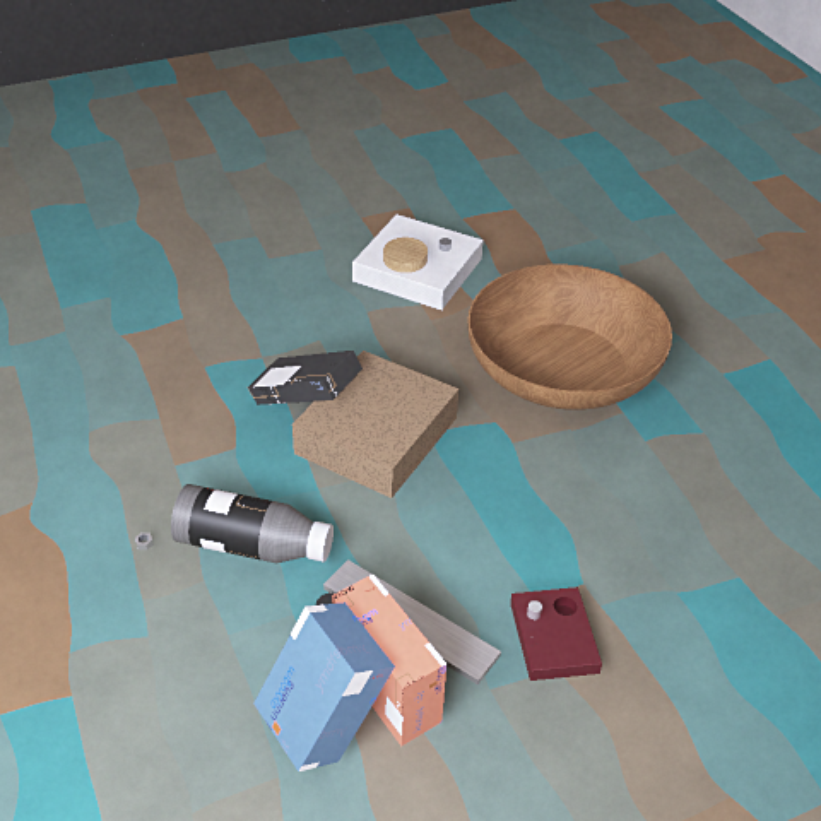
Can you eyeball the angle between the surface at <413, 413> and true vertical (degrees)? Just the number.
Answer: 90
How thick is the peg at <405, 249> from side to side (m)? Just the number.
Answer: 0.046
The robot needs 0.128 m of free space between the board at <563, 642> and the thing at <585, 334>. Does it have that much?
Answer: yes
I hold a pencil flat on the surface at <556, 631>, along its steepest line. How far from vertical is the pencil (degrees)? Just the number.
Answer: 90
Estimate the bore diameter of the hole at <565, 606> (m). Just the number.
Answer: 0.018
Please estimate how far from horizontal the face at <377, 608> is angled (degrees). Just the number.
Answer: 0
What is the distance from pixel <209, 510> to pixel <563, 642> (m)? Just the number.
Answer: 0.290
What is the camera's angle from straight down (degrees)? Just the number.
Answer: 46
